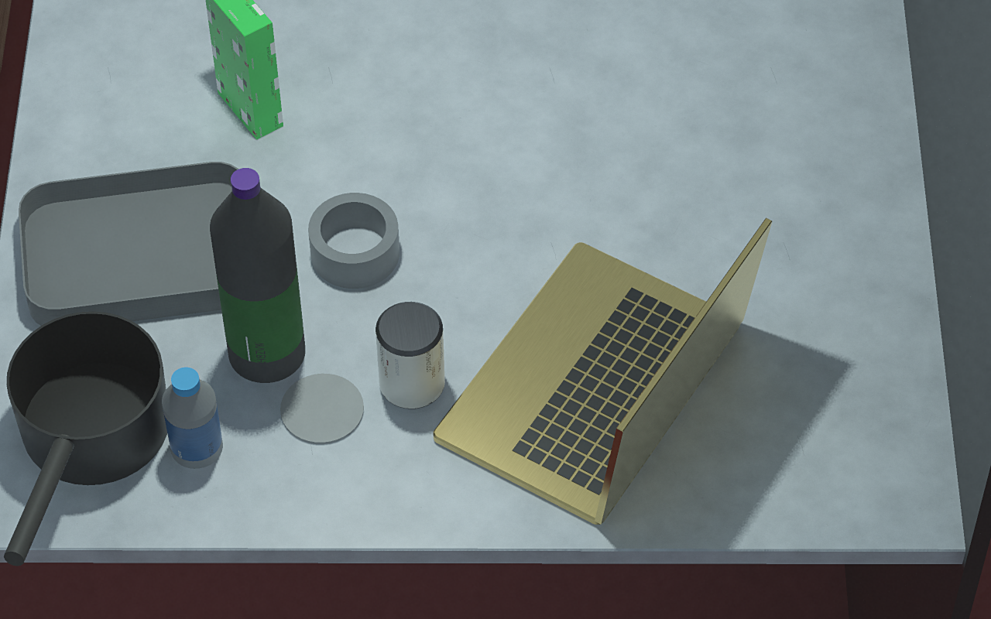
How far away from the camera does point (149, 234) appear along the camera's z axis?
3183mm

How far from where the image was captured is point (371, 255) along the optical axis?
122.27 inches

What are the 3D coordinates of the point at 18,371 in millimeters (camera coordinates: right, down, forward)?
(-524, 68, 2987)

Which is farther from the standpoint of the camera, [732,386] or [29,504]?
[732,386]

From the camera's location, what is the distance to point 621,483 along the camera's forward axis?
2.919m

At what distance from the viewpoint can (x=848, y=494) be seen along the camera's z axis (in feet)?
9.737

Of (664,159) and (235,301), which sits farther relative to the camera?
(664,159)

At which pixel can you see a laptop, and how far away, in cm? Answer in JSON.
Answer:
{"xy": [594, 377], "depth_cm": 304.7}

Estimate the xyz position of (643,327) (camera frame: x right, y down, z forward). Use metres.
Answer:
(0.169, 0.021, 3.087)

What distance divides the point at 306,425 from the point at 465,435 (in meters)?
0.179

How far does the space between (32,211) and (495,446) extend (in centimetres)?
64.2

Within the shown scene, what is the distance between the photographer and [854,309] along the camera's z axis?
3116mm

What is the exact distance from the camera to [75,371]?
3.066 metres

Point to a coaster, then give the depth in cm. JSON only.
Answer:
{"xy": [322, 408], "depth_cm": 303.4}

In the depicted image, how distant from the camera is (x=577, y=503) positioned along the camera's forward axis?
2.949 meters

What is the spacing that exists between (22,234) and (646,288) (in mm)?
725

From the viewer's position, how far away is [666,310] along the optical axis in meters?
3.101

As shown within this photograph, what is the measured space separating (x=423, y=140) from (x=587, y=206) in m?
0.220

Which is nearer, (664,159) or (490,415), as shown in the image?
(490,415)
